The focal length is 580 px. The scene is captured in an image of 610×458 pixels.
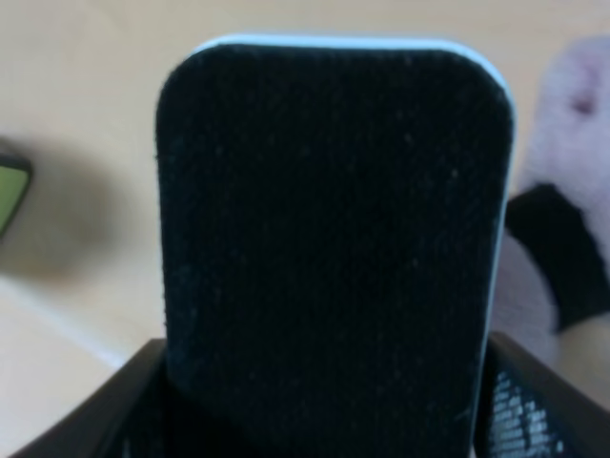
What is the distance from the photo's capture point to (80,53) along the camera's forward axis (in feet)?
0.952

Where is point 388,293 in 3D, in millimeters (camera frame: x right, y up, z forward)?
(14, -11, 100)

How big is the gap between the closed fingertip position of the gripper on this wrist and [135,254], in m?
0.188

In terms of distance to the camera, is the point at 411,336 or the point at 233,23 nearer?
the point at 411,336

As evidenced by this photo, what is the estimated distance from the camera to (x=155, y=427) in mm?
109

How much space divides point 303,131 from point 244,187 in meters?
0.013

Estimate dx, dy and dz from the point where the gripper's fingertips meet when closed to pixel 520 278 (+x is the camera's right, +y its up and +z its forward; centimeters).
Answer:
(8.0, 1.1, 10.5)

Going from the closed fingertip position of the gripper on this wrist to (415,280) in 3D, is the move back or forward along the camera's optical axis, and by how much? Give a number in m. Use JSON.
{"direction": "back", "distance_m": 0.021}

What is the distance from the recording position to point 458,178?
9.3 cm

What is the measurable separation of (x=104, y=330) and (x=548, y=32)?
257 mm

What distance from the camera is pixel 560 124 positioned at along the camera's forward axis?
8.83 inches

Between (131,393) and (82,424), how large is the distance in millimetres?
16

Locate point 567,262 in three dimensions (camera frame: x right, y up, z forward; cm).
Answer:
(9.7, -1.2, 21.9)

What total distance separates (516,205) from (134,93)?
0.610ft

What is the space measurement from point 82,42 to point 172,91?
230mm

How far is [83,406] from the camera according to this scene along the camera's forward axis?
3.63 inches

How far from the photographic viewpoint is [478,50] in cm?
27.9

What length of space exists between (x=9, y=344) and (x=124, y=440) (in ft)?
0.728

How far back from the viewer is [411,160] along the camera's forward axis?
93 millimetres

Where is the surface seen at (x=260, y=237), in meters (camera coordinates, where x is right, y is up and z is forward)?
(-0.008, -0.001, 0.098)

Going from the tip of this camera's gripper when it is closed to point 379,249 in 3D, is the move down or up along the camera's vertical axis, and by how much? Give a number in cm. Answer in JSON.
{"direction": "up", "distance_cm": 2.7}

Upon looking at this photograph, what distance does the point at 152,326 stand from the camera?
285 millimetres

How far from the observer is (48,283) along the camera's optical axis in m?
0.289

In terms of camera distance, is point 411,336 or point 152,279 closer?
point 411,336

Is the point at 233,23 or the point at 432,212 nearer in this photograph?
the point at 432,212
